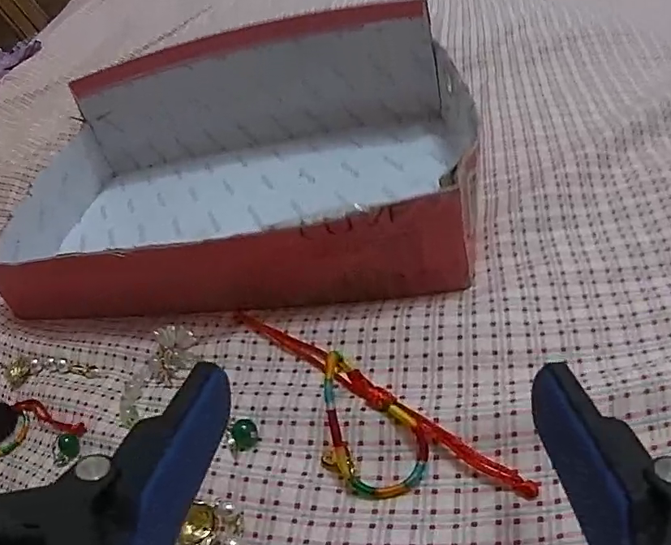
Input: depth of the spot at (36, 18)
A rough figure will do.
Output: 0.97m
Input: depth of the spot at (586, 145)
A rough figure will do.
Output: 0.24m
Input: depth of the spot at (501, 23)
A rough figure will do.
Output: 0.39m
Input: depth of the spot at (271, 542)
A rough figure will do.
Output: 0.14m
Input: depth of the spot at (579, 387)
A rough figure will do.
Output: 0.09m
